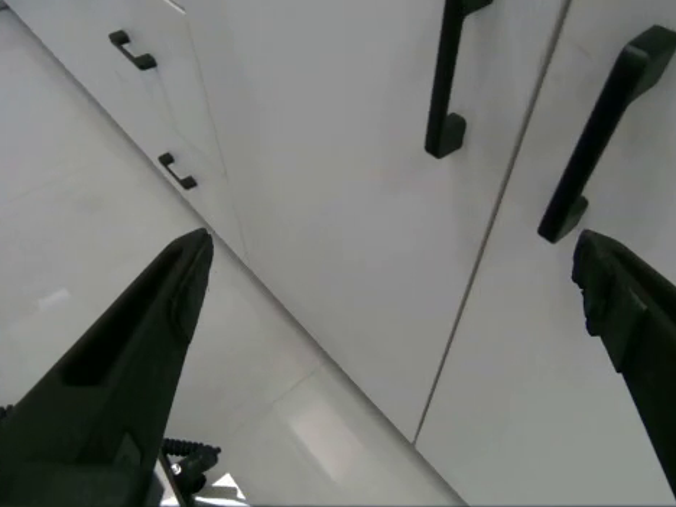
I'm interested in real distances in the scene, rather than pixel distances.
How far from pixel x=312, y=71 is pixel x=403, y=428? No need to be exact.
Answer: about 0.45 metres
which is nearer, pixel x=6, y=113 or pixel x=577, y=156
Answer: pixel x=577, y=156
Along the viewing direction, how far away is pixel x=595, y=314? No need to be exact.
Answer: about 0.11 metres
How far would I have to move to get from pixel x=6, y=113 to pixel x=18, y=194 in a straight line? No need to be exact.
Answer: about 0.30 metres
